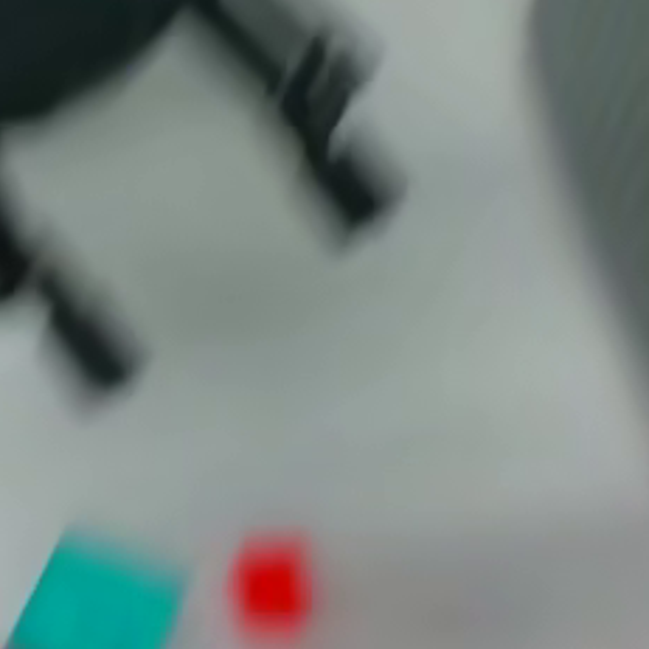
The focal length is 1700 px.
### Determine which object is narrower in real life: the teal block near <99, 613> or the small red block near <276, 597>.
small red block

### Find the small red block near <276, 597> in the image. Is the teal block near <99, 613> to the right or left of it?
left

